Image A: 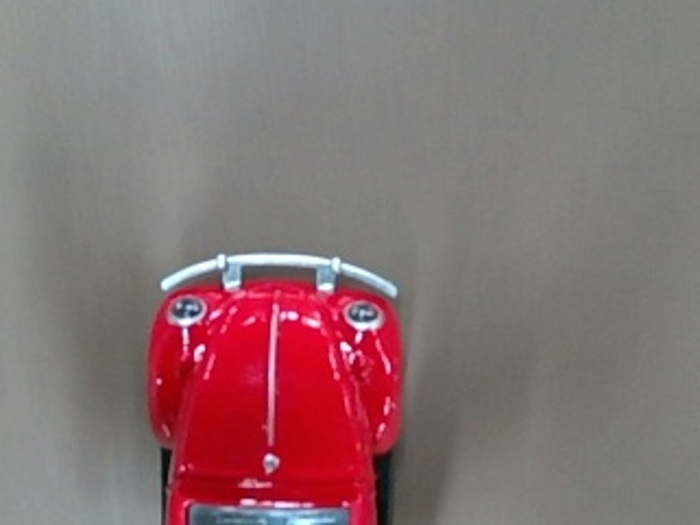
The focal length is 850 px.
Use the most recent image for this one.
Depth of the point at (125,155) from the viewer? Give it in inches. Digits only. 6.2
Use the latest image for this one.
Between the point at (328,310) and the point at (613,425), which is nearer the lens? point at (328,310)
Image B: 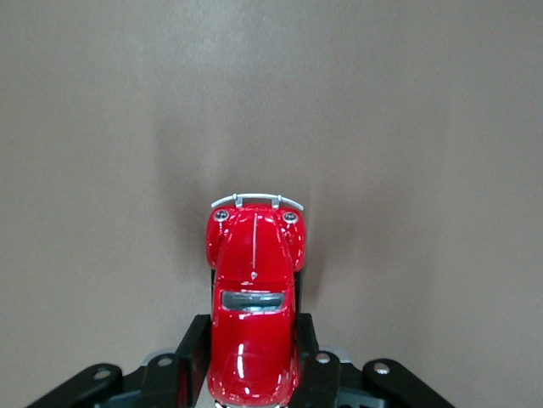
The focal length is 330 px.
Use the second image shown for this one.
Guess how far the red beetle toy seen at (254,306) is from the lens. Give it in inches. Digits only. 5.3
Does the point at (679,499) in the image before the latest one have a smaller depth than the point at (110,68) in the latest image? No.
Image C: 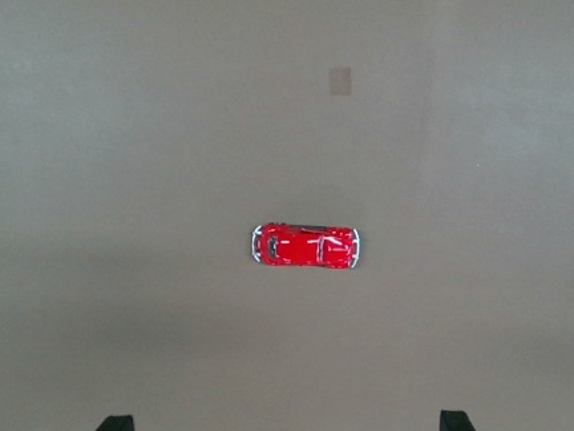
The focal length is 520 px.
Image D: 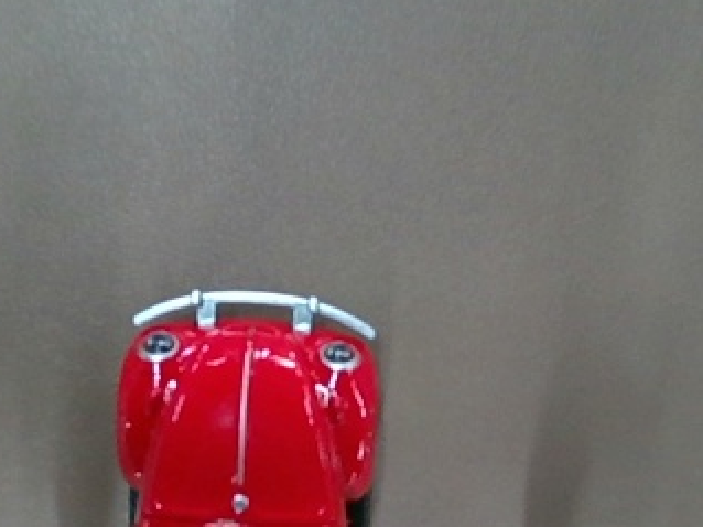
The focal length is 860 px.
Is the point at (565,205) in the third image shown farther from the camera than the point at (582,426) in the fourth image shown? Yes.
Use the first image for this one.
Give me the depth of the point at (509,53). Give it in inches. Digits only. 6.3
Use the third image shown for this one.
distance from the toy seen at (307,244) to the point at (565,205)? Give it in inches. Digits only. 11.5
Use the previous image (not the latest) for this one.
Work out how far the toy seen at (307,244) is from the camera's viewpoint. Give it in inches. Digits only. 21.7
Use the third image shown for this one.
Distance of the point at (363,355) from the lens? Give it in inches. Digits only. 23.1
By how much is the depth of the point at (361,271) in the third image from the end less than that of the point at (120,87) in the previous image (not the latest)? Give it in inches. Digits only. 16.0
